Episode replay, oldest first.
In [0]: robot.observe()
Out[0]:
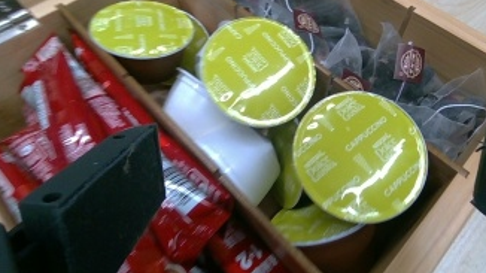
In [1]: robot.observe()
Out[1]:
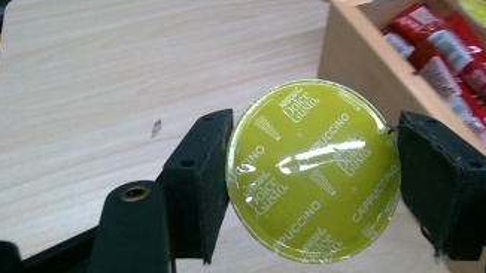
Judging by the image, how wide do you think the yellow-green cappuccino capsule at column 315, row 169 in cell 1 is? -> About 0.047 m, judging by the image.
